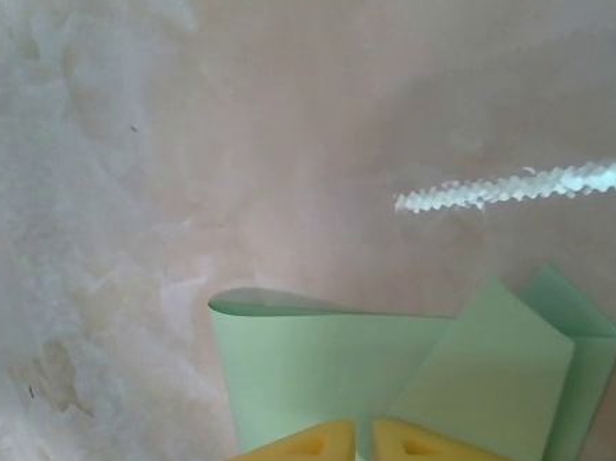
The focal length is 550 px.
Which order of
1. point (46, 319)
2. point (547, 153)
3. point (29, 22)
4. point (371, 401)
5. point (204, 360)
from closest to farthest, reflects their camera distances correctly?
point (547, 153), point (371, 401), point (204, 360), point (29, 22), point (46, 319)

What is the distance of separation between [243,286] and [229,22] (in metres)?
0.05

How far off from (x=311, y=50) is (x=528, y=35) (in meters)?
0.04

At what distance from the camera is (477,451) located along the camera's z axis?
74 mm

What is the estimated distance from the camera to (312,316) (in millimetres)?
96

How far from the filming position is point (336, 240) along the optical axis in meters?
0.09

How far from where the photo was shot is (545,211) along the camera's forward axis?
0.213 ft

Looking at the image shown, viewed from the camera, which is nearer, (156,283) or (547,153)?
(547,153)

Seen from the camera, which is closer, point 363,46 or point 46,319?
point 363,46

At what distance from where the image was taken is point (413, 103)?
2.96 inches

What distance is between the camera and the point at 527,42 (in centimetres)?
6.2

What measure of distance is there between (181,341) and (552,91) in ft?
0.33

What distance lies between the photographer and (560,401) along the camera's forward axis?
68 millimetres

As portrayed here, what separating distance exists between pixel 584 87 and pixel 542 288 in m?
0.03

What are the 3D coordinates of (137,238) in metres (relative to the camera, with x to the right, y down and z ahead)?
(-0.041, 0.002, 0.137)

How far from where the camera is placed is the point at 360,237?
8.7 centimetres

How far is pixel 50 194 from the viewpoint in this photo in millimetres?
167

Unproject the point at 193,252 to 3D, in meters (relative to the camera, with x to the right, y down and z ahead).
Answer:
(-0.024, 0.005, 0.121)

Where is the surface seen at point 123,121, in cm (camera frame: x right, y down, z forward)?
(-4.2, -2.5, 12.9)

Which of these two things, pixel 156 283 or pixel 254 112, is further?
pixel 156 283

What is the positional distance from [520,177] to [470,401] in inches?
1.31

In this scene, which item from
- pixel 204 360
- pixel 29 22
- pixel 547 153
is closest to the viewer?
pixel 547 153
